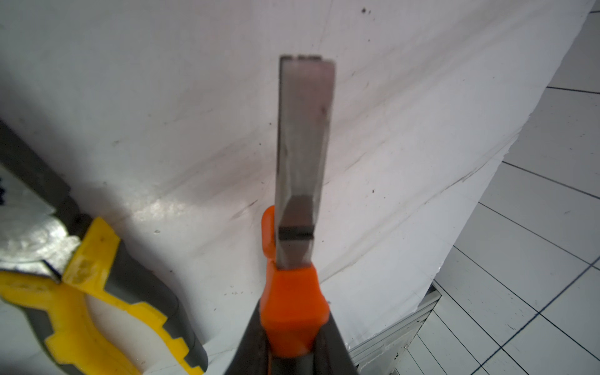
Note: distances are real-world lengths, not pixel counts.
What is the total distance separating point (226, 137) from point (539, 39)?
23.2 cm

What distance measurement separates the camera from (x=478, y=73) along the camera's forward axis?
14.1 cm

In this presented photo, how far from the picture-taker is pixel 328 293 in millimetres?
197

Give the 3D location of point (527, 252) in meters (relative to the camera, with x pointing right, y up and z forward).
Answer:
(0.300, -0.077, 0.265)

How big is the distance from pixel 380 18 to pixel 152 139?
10.7 centimetres

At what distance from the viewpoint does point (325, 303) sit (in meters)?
0.069

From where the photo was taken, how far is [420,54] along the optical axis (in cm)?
11.2

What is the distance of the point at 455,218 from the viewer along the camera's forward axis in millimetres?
247

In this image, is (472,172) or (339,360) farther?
(472,172)

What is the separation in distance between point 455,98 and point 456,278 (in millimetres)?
329

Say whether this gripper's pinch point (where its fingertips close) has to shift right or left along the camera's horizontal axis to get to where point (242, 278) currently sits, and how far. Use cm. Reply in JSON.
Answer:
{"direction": "left", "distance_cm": 3.2}

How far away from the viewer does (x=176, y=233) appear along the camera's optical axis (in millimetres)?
100

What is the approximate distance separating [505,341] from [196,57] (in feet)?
1.566

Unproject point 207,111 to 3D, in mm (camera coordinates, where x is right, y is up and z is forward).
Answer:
(-32, 28, 82)

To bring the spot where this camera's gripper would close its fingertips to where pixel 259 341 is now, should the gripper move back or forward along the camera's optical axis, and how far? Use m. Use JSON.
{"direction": "back", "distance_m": 0.028}

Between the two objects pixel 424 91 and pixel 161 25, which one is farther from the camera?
pixel 424 91

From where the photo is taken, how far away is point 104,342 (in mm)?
111

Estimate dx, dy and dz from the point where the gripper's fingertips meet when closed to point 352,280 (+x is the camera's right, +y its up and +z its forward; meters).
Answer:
(0.060, -0.035, 0.111)

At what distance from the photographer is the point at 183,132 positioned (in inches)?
3.19

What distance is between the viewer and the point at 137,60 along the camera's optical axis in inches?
2.61

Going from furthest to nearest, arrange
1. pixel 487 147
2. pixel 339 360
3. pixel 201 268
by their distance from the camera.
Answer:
pixel 487 147 > pixel 201 268 > pixel 339 360

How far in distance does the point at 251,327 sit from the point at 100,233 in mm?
65

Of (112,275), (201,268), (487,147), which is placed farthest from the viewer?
(487,147)

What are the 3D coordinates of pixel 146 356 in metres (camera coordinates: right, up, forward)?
(-0.092, -0.100, 0.134)

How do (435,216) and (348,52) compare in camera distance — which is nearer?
(348,52)

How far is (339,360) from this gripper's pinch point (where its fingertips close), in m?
0.037

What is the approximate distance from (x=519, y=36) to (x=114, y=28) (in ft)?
0.745
